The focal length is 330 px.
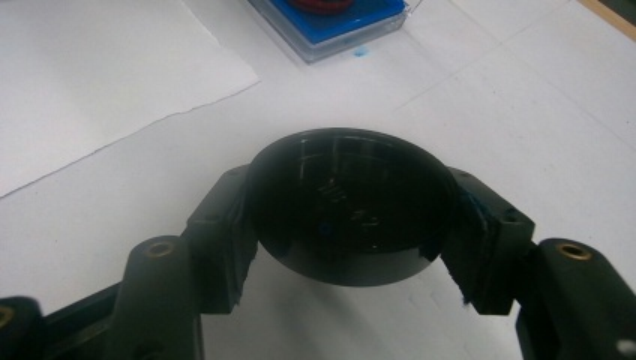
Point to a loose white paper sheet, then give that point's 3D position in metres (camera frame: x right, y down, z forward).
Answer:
(92,77), at (-0.109, -0.050, 0.157)

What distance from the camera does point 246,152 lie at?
6.15 inches

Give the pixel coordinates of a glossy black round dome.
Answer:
(348, 215)

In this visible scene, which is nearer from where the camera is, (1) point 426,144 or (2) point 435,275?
(2) point 435,275

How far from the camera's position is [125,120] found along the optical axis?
150 mm

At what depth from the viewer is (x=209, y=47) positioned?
0.602 feet

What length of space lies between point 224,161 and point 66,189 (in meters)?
0.062

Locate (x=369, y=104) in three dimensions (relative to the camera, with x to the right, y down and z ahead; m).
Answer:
(0.030, -0.044, 0.190)

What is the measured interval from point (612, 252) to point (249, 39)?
0.773ft

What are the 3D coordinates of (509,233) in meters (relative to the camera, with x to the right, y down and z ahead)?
(0.040, 0.011, 0.068)

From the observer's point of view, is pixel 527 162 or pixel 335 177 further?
pixel 527 162

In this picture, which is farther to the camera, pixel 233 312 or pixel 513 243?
pixel 233 312

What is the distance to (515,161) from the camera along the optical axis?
0.193 meters

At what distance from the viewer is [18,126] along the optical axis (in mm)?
137

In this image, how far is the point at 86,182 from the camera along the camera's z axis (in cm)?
13.2

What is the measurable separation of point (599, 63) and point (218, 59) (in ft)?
1.004

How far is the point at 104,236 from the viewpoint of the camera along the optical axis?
0.124 metres

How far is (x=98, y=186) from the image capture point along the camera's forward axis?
0.132 meters

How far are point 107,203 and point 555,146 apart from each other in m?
0.252
